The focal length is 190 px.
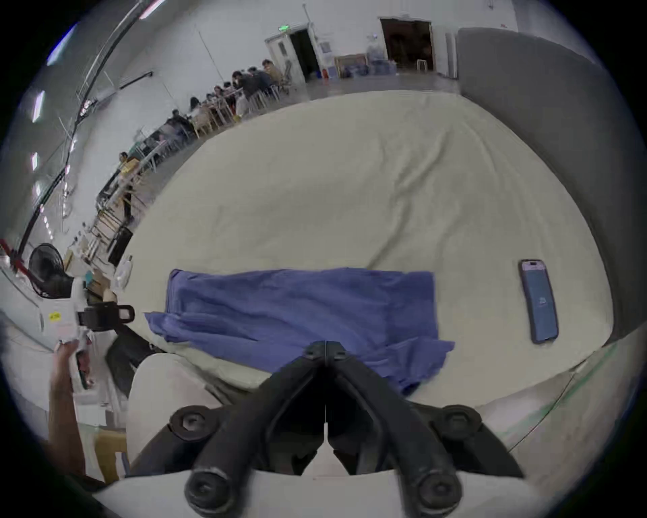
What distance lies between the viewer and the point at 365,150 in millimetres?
490

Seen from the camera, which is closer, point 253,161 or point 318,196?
point 318,196

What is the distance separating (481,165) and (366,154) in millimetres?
333

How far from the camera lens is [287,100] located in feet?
11.132

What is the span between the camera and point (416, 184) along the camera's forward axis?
0.375 m

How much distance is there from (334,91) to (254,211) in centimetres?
428.4

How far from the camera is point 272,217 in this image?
0.432 m

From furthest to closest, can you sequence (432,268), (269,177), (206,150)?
(206,150)
(269,177)
(432,268)

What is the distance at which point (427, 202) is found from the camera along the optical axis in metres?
0.346

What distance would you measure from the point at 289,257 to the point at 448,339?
0.999ft

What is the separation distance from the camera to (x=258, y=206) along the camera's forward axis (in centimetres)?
46.9

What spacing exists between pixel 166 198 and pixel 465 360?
1.308 metres

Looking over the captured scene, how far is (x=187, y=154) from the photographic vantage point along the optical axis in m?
3.403

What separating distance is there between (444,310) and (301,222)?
0.316m

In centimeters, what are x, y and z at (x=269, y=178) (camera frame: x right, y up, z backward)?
(-16.0, 23.9, -52.5)

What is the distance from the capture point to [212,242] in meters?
0.451

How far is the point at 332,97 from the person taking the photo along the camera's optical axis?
0.939m

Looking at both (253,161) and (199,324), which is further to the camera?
(253,161)

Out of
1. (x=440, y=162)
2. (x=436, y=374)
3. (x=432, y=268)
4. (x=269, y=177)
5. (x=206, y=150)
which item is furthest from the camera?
(x=206, y=150)

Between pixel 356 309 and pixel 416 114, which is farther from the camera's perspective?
pixel 416 114

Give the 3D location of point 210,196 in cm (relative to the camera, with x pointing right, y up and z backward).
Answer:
(-40.7, 22.6, -59.0)

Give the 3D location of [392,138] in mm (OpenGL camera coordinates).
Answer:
(215, 380, -499)

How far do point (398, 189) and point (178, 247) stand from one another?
0.645 metres
